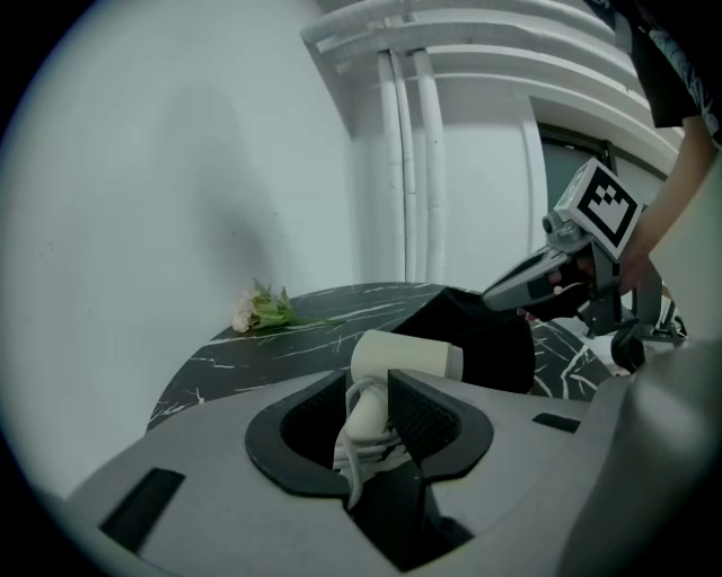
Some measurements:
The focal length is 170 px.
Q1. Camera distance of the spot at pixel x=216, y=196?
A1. 31.0 cm from the camera.

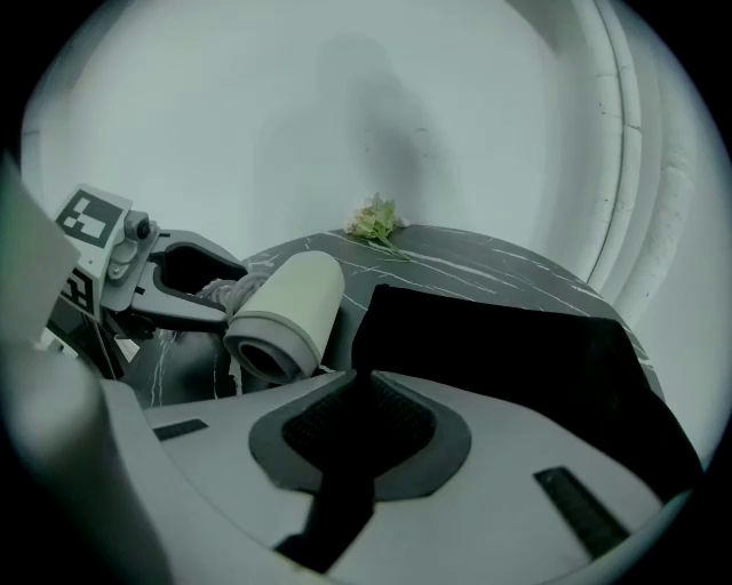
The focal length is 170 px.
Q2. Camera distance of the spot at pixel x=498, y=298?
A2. 19.0 cm from the camera.

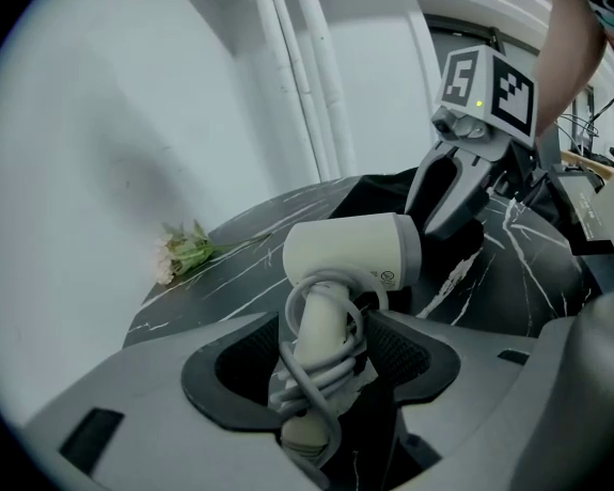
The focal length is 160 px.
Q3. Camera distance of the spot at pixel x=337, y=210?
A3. 31.4 cm from the camera.

